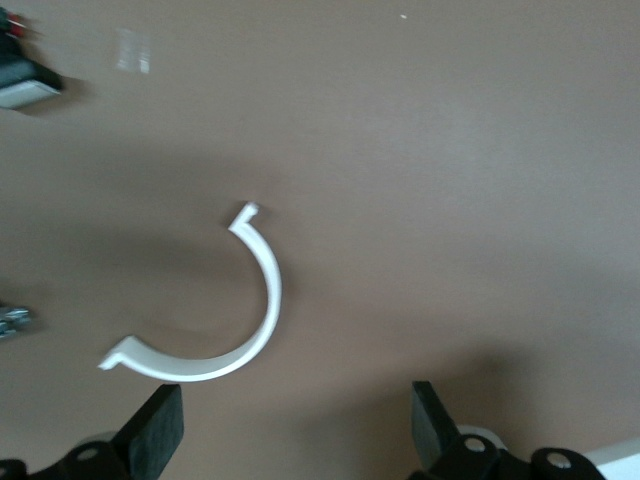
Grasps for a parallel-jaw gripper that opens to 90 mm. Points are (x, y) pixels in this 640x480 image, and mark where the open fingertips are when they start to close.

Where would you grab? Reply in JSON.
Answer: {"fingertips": [[240, 331], [267, 353]]}

